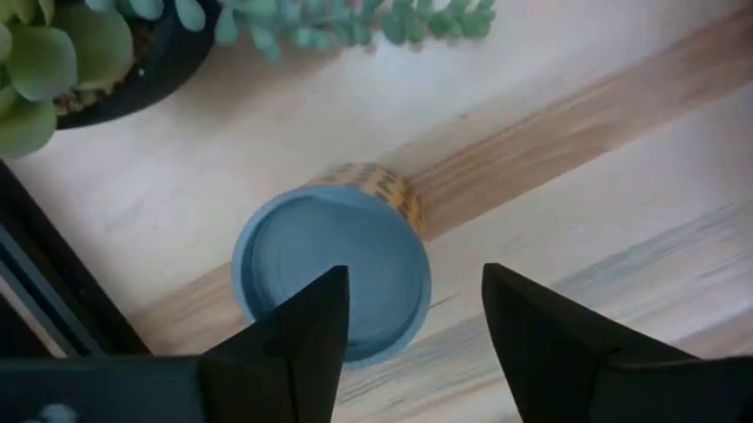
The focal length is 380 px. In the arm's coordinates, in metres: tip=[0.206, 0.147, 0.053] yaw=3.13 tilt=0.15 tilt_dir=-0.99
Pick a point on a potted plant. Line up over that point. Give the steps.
Potted plant: at (71, 59)
Where the gripper would land: (415, 270)
Error right in the picture: about -0.094 m
Error up in the picture: about 0.062 m
Picture right, in the arm's axes = (cos(yaw), sin(yaw)) = (cos(3.13), sin(3.13)) = (-1.000, 0.012)
Picture up, in the arm's axes = (-sin(yaw), cos(yaw)) = (-0.012, -1.000)
Move = error right * picture right + error up * picture up = -0.094 * (-1.000, 0.012) + 0.062 * (-0.012, -1.000) = (0.093, -0.063) m
Goal = tip + move = (0.206, 0.147) + (0.093, -0.063) = (0.299, 0.084) m
Distance to move = sqrt(0.093^2 + (-0.063)^2) = 0.112 m
Lined up already (within 0.02 m)? 0.112 >= 0.02, so no
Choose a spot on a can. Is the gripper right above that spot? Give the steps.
Can: at (377, 259)
Where the gripper would land: (415, 270)
Error right in the picture: about -0.012 m
Error up in the picture: about 0.002 m
Picture right, in the arm's axes = (cos(yaw), sin(yaw)) = (cos(3.13), sin(3.13)) = (-1.000, 0.012)
Picture up, in the arm's axes = (-sin(yaw), cos(yaw)) = (-0.012, -1.000)
Move = error right * picture right + error up * picture up = -0.012 * (-1.000, 0.012) + 0.002 * (-0.012, -1.000) = (0.012, -0.002) m
Goal = tip + move = (0.206, 0.147) + (0.012, -0.002) = (0.218, 0.145) m
Distance to move = sqrt(0.012^2 + (-0.002)^2) = 0.012 m
Lined up (within 0.02 m)? 0.012 < 0.02, so yes
